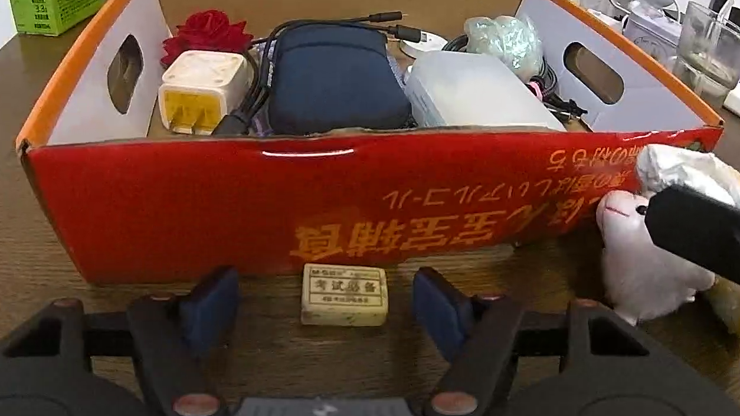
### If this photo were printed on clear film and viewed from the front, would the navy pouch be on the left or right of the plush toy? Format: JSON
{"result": "left"}

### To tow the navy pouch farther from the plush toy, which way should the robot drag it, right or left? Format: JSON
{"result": "left"}

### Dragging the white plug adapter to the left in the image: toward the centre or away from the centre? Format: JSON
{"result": "away from the centre"}

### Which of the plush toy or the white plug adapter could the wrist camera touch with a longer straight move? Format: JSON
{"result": "the white plug adapter"}

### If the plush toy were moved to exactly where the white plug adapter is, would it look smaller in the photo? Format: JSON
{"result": "yes"}

